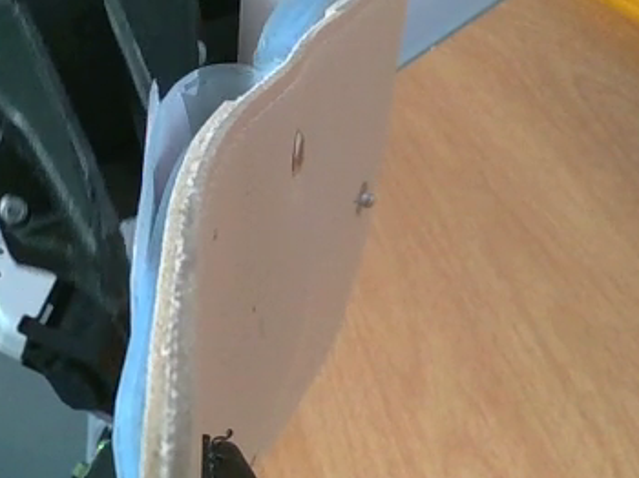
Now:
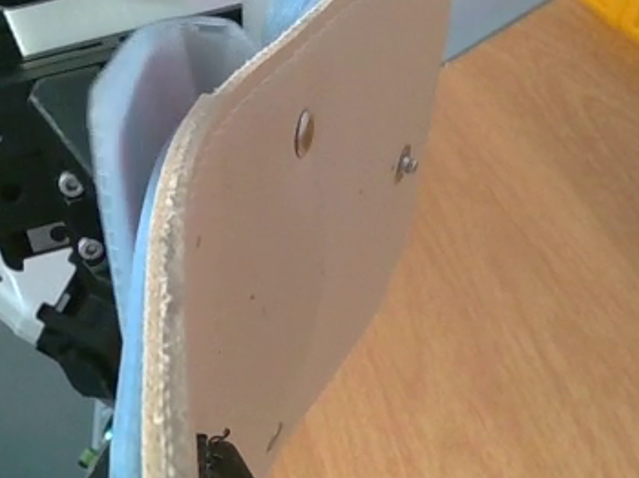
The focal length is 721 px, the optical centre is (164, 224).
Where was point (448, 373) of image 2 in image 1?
[447, 368]
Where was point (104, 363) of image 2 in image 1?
[93, 374]
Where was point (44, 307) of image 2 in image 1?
[26, 319]
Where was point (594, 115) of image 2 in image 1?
[586, 94]
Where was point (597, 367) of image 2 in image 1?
[602, 356]
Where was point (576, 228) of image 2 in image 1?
[572, 212]
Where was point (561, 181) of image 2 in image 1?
[555, 163]
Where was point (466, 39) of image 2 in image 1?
[452, 22]
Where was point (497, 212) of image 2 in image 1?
[490, 198]
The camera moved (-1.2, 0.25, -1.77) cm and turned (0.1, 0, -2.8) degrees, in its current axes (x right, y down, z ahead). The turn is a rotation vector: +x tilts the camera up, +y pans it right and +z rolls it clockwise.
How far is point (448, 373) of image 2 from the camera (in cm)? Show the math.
Match in image 1: (447, 368)
Lens distortion: small
Corrected for the turn = (447, 368) rotated by (-0.1, 0, 2.8) degrees = (440, 383)
Shift in y = 383 − 373 = 10 px
Pixels from centre = 383 − 224 = 159 px
Depth = (focal length × move down − pixels from centre × move ahead) / shift = (721 × 0.25 − 159 × (-1.77)) / 10 = (180.25 − (-281.43)) / 10 = 461.68 / 10 = 46.2 cm
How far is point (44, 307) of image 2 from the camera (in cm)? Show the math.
Match in image 1: (26, 319)
Lens distortion: small
Corrected for the turn = (26, 319) rotated by (-0.1, 0, 2.8) degrees = (21, 313)
Shift in x = 21 − 44 = -23 px
Pixels from centre = 21 − 164 = -143 px
Depth = (focal length × move right − pixels from centre × move ahead) / shift = (721 × (-1.2) − (-143) × (-1.77)) / (-23) = (-865.2 − 253.11) / (-23) = -1118.31 / (-23) = 48.6 cm
